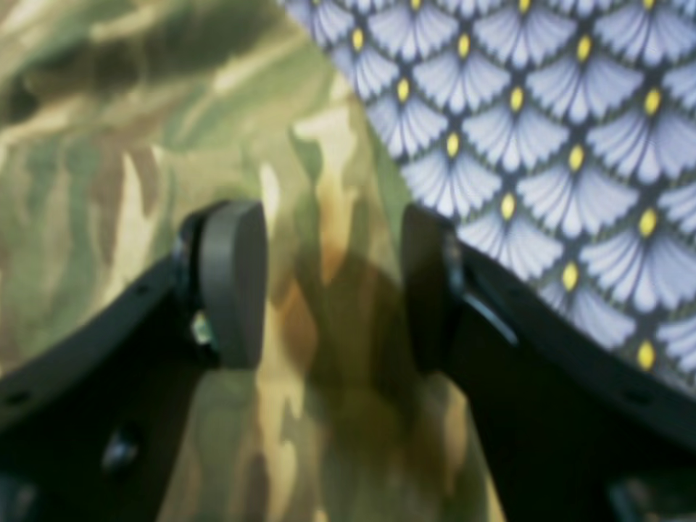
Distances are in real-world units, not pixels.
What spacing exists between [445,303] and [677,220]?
9.0cm

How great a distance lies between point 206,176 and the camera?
5.74 inches

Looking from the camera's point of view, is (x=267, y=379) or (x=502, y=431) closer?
(x=502, y=431)

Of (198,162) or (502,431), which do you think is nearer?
(502,431)

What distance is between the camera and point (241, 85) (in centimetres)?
15.4

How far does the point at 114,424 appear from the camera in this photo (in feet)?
0.209

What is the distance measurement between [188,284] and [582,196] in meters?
0.119

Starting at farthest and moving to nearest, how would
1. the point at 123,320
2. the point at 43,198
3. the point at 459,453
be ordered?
1. the point at 43,198
2. the point at 459,453
3. the point at 123,320

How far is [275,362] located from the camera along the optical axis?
12.9 centimetres

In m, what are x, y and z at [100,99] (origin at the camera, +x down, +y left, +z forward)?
(-0.067, 0.103, 0.160)

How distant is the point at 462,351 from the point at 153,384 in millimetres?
63

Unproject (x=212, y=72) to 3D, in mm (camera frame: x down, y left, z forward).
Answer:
(-75, 54, 156)

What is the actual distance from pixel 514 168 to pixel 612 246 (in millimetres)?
38

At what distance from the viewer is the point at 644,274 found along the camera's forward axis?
121mm

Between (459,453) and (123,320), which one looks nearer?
(123,320)

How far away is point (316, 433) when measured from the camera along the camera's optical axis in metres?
0.122

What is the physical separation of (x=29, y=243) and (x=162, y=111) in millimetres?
72

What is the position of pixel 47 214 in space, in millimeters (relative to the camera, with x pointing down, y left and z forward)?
(-18, 116, 148)

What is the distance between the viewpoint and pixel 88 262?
5.66 inches

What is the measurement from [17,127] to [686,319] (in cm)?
24.9

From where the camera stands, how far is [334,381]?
0.125 m

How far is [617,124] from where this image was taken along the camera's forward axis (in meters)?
0.130

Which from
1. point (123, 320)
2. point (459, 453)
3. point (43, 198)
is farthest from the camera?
point (43, 198)
